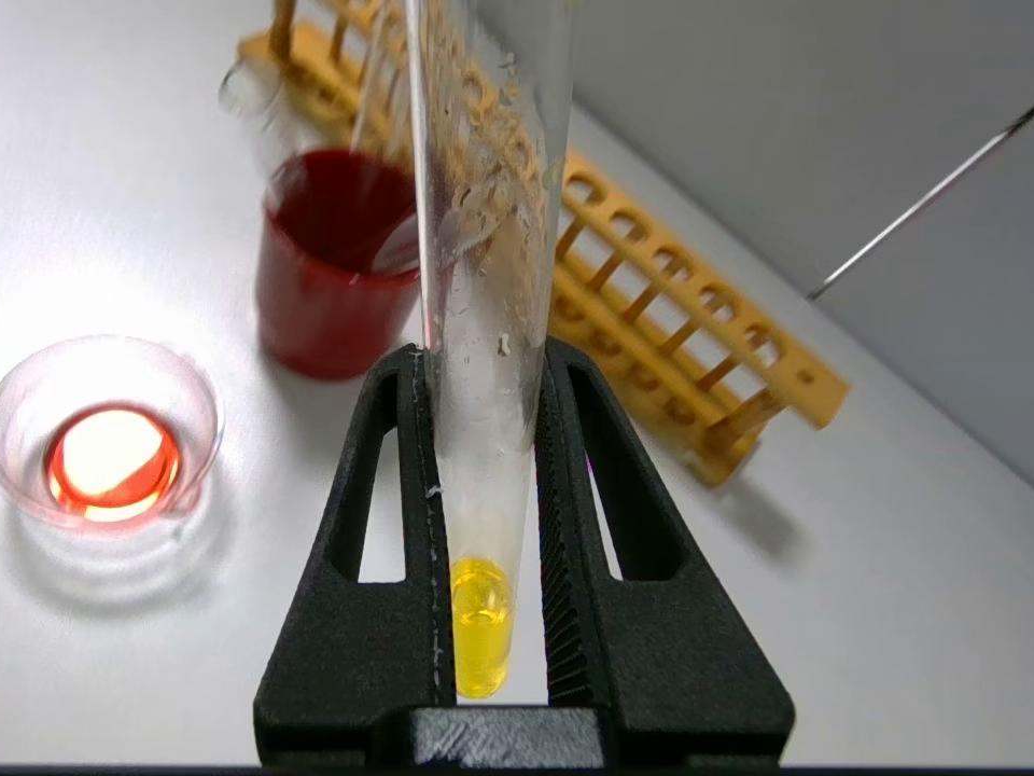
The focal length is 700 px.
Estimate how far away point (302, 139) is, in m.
0.450
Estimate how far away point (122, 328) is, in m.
0.340
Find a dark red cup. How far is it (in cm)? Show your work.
Location: (338, 201)
Endpoints: (337, 150), (337, 378)
Apparent span = 378 - 150 = 228 px
True span ≈ 10.8 cm
Distance from the camera = focal length · true span / apparent span = 700 · 10.8 / 228 = 33.2 cm
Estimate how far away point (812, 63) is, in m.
0.447
